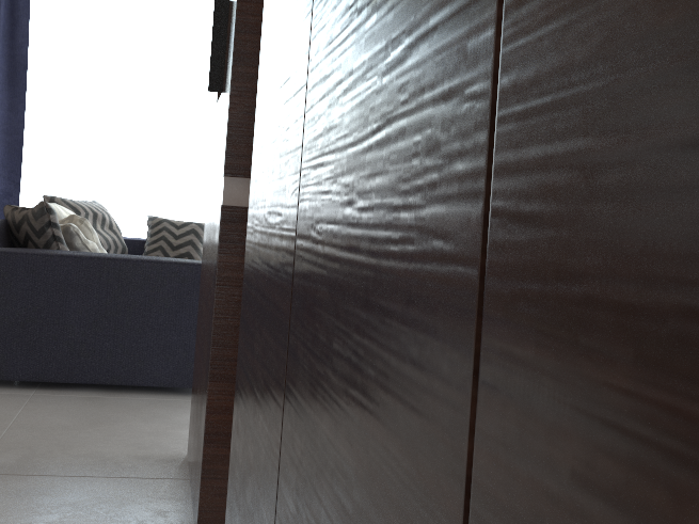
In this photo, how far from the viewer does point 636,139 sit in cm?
24

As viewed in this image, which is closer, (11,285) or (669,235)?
(669,235)

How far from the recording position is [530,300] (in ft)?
1.00

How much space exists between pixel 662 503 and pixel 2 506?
83.7 inches

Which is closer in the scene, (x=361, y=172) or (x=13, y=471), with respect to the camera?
(x=361, y=172)

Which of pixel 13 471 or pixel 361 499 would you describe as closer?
pixel 361 499

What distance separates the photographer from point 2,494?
7.21 ft

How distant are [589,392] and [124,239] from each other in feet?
19.9

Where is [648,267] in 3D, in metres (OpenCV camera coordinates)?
(0.07, 0.00, 0.23)

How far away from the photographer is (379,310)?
1.67 ft

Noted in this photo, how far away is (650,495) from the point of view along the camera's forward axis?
0.23m

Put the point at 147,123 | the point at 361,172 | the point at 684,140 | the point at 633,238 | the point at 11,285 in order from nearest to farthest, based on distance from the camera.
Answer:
the point at 684,140 → the point at 633,238 → the point at 361,172 → the point at 11,285 → the point at 147,123

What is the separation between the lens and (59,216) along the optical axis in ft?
15.4

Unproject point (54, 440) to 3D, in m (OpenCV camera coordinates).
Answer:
(-0.85, 0.51, 2.74)

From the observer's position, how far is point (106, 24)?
6664 millimetres

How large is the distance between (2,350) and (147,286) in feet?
1.85

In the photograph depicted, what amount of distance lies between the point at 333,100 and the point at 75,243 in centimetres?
329

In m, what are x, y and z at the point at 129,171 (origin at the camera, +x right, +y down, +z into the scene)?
(-1.58, -0.65, 6.69)

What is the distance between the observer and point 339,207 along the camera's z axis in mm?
640

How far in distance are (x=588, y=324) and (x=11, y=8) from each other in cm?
691

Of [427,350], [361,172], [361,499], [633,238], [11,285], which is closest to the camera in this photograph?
[633,238]

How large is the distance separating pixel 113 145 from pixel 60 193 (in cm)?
51

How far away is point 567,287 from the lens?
278 millimetres
